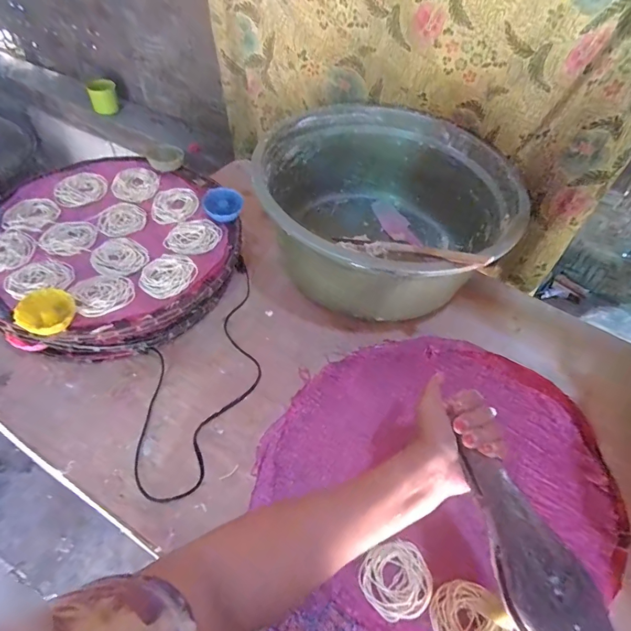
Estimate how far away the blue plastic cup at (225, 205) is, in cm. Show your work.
Endpoints: (202, 203), (243, 203)
True size ≈ 6.5 cm
Size in the image = 243 - 202 = 41 px
Focal length ≈ 410 px
Distance = focal length × true size / size in the image = 410 × 6.5 / 41 = 65.0 cm
